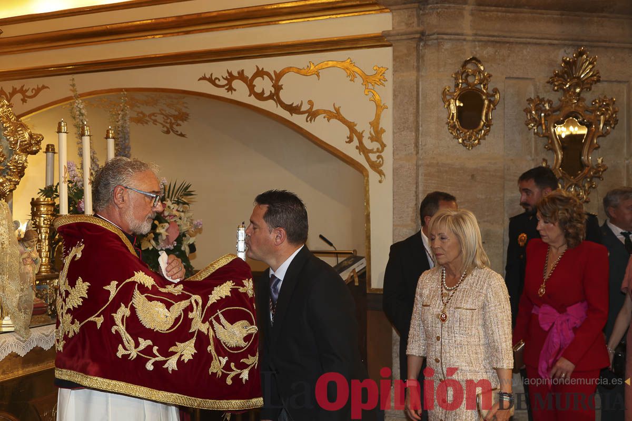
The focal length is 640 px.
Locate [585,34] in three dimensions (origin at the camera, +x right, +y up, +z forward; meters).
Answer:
(2.39, 1.56, 5.64)

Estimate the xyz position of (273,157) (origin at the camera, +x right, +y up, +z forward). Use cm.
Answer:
(-50, 62, 751)

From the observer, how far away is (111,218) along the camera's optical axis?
2.66 meters

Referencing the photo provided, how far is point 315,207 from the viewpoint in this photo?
7395 mm

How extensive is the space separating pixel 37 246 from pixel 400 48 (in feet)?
11.2

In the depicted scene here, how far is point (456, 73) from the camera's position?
5508 mm

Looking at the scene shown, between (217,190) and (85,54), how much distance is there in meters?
2.21

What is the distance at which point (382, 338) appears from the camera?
567 cm

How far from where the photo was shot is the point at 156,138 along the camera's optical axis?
7723 millimetres

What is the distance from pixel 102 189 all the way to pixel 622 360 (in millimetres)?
3544

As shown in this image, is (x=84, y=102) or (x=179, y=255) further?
(x=84, y=102)

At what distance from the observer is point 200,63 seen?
20.4 ft

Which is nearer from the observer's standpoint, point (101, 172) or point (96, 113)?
point (101, 172)

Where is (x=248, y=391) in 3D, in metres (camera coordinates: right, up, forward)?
(-0.27, -0.73, 2.57)

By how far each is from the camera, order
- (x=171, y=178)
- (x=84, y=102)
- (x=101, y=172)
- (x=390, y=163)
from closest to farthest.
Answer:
(x=101, y=172)
(x=390, y=163)
(x=84, y=102)
(x=171, y=178)

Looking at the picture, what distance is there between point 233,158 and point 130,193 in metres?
5.08

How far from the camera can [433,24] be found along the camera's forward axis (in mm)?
5461

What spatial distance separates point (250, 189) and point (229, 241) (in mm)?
718

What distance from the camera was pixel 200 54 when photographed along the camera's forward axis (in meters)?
6.16

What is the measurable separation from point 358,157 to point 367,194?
35cm

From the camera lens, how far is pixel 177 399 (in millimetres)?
2424

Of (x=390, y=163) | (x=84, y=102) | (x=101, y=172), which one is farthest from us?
(x=84, y=102)
